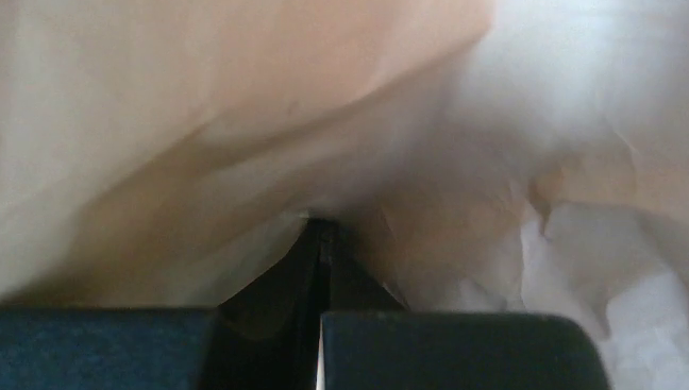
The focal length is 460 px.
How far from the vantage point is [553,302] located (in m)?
0.101

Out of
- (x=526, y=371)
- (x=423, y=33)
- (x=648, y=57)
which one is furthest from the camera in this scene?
(x=423, y=33)

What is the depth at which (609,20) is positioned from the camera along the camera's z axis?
0.083 meters

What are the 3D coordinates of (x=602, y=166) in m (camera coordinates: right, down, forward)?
(0.052, -0.006, 0.092)

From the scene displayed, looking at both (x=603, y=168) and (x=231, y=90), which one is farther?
(x=231, y=90)

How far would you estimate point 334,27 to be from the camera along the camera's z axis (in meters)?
0.107

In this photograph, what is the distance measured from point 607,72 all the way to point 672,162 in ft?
0.066

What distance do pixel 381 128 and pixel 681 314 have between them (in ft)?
0.244

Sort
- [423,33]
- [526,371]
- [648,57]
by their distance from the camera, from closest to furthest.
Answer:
[526,371] → [648,57] → [423,33]

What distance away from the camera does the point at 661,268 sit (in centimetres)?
8.5

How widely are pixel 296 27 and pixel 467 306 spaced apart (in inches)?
3.29

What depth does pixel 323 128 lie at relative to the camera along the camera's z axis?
0.120 meters

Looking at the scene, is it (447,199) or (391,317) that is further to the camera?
(447,199)

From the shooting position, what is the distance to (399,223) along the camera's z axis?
135mm

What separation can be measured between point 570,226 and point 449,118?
0.037m

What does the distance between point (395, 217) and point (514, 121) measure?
46mm

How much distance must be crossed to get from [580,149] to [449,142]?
0.102 feet

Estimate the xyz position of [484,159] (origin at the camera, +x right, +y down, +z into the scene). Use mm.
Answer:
(34, -9, 112)

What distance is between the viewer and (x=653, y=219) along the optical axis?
0.084 meters

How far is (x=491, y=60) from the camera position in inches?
3.96

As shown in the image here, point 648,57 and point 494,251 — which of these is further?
point 494,251

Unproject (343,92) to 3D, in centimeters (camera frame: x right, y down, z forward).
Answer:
(0.0, -2.6, 11.3)

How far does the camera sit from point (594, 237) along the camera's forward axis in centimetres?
9.4
